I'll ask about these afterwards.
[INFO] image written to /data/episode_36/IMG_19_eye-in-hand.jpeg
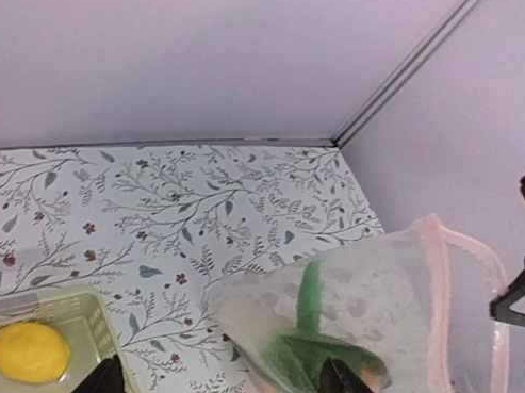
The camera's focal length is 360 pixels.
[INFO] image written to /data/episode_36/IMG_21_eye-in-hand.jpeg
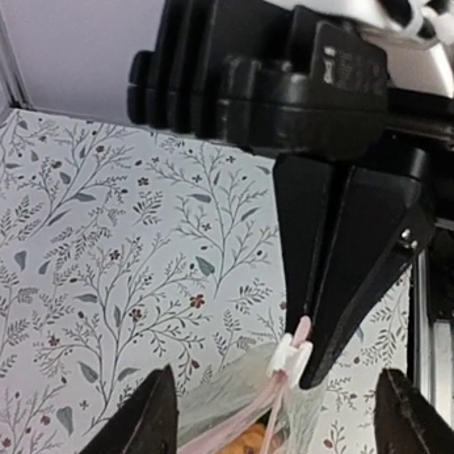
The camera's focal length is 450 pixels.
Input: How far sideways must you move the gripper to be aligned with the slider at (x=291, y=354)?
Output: 0.2 inches to the right
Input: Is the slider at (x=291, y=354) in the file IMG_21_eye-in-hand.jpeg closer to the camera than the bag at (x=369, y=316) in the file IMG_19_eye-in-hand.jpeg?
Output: Yep
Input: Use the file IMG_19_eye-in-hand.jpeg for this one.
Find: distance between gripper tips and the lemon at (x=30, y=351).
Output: 11.8 inches
